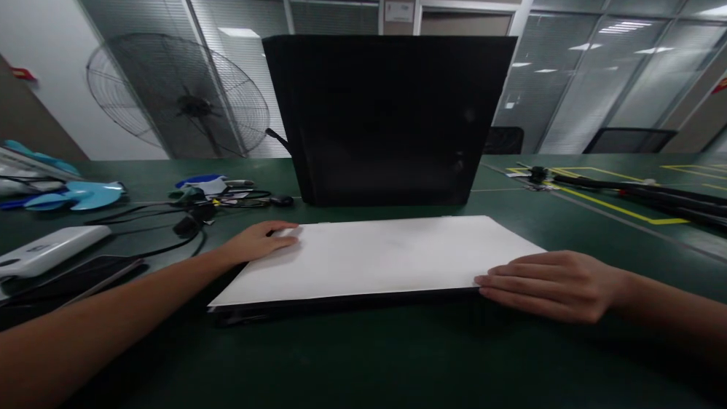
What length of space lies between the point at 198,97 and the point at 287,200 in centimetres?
153.8

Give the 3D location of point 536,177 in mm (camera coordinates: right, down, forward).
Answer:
(616, -126, 772)

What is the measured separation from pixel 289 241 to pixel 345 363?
24.0cm

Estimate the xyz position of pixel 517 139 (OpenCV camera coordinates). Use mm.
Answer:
(1362, -763, 1954)

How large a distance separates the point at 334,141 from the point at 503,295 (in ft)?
1.449

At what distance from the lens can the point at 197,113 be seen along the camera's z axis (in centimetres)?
156.8

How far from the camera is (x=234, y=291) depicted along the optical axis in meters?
0.274

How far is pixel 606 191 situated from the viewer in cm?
66.8

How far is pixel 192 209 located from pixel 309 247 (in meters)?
0.377

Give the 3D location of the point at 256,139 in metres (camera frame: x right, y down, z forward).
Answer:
(-1.324, -1.071, 3.016)

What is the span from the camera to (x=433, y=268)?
299 millimetres

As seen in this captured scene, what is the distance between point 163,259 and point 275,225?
19.3cm

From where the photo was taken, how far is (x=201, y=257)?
317 mm

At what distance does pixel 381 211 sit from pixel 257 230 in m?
0.304

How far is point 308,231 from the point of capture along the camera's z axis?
17.76 inches

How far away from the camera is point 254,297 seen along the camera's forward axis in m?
0.257

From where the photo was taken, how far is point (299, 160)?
0.524 m

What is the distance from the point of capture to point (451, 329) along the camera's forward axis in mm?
230

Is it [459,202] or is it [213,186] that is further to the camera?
[213,186]
